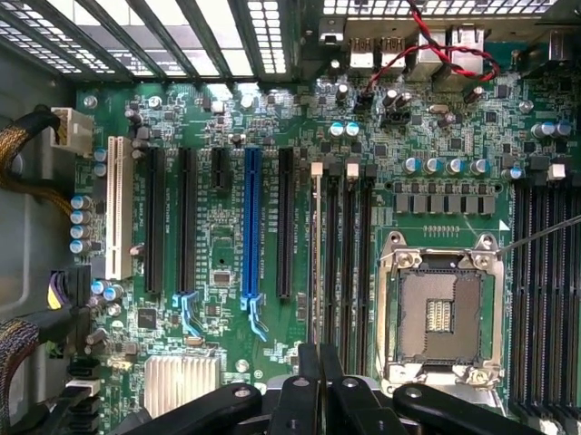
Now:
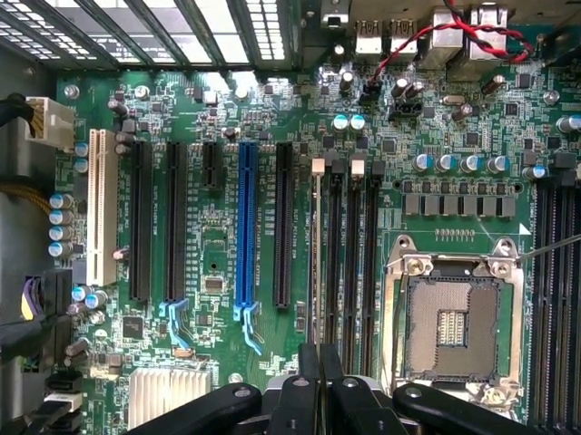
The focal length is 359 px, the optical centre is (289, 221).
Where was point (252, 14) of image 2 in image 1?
[258, 32]
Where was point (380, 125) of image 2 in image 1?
[373, 131]
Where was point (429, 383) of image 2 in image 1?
[419, 367]
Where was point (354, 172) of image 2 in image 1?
[349, 174]
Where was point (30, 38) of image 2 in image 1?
[56, 55]
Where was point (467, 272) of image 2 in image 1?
[452, 264]
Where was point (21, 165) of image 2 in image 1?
[45, 169]
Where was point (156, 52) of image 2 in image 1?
[168, 65]
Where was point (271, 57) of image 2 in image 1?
[274, 71]
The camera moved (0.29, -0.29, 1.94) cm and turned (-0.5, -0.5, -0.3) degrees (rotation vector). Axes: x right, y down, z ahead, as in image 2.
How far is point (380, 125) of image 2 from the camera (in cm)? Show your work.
In image 1: (373, 131)
Lens distortion: small
Without the rotation = (373, 131) rotated by (0.5, 0.5, 0.3) degrees = (377, 128)
Shift in x = 377 − 380 = -3 px, too small to triangulate
Depth by eye ≈ 20.0 cm
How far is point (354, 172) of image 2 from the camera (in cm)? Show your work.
In image 1: (349, 174)
Lens distortion: small
Without the rotation = (349, 174) rotated by (0.5, 0.5, 0.3) degrees = (353, 171)
Shift in x = 353 − 354 = -1 px, too small to triangulate
Depth by eye ≈ 18.1 cm
